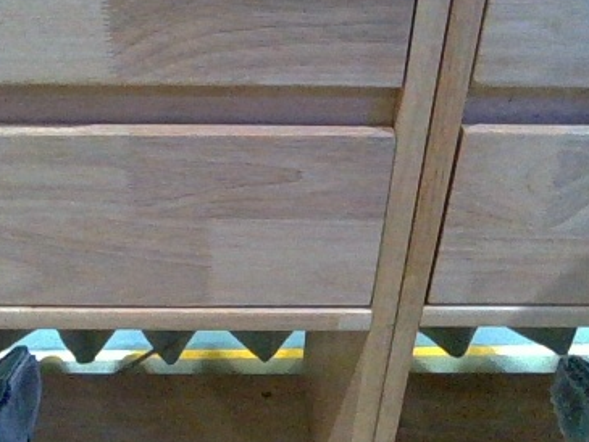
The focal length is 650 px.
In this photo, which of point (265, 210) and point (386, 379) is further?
point (386, 379)

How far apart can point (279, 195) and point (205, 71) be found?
0.091 metres

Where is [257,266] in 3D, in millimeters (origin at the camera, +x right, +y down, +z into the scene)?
(-25, 31, 430)

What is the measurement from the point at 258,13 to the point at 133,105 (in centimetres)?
9.0

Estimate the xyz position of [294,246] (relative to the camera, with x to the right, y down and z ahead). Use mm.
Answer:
(-1, 17, 424)

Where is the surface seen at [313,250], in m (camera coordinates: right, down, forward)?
(0.012, 0.020, 0.427)

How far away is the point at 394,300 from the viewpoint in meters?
0.456

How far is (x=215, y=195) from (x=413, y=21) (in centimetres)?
15.1

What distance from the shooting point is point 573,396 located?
0.326ft

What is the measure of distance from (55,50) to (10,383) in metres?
0.296

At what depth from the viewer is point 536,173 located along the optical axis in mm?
411

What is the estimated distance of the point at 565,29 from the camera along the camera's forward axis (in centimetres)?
36.4

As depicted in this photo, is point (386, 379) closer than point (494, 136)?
No

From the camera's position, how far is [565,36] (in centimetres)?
36.6

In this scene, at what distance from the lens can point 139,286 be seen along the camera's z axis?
43.0 centimetres

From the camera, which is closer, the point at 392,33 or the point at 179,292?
the point at 392,33

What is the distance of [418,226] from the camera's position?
0.423 metres

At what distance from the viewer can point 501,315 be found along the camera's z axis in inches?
18.60

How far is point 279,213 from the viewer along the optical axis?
410 millimetres

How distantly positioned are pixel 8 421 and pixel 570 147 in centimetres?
38.6

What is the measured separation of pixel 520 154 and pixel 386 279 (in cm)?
11.7
